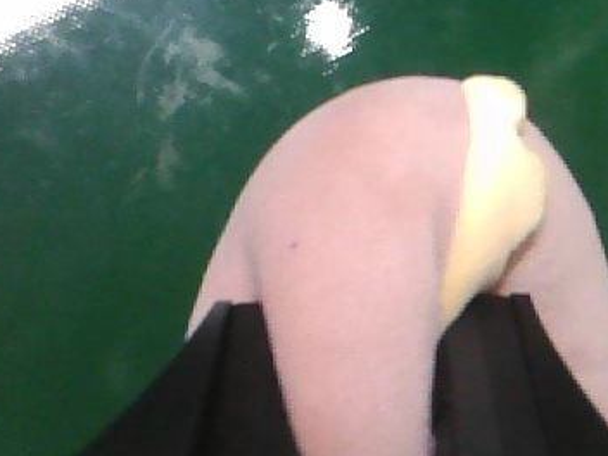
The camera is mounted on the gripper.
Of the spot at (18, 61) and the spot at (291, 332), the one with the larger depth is the spot at (18, 61).
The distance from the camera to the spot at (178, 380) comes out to 10 cm.
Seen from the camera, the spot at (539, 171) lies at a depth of 12 cm.
